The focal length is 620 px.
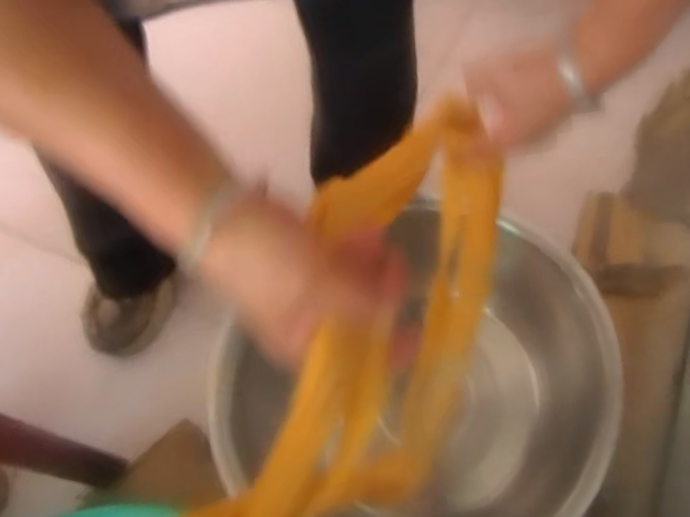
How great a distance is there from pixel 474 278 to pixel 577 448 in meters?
0.23

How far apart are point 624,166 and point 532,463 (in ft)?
1.75

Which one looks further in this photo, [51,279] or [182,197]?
[51,279]

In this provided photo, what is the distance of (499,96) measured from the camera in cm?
41.4

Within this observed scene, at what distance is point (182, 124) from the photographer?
362 mm

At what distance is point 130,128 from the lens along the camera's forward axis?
0.34m

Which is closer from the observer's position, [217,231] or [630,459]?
[217,231]

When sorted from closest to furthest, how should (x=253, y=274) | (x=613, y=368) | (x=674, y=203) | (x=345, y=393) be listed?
(x=253, y=274) < (x=345, y=393) < (x=613, y=368) < (x=674, y=203)

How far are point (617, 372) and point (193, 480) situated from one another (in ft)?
1.84

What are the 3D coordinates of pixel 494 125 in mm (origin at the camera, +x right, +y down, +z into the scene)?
(108, -96, 432)

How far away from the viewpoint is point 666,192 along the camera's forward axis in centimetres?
97.5

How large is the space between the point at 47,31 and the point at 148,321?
68.1 centimetres

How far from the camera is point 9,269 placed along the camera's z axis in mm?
1158

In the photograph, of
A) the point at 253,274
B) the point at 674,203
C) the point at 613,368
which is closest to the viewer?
the point at 253,274

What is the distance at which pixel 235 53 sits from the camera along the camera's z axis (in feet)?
3.52

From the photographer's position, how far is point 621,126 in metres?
1.01

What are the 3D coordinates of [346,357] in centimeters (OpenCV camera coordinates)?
(0.4, 5.5, 36.2)

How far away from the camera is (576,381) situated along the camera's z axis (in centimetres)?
71.5

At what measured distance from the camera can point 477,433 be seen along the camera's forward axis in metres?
0.83

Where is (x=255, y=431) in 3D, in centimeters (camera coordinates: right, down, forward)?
(-9.1, 19.1, 73.7)

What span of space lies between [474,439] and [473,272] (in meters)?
0.30

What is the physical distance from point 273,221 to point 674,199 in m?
0.85

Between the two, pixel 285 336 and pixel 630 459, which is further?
pixel 630 459
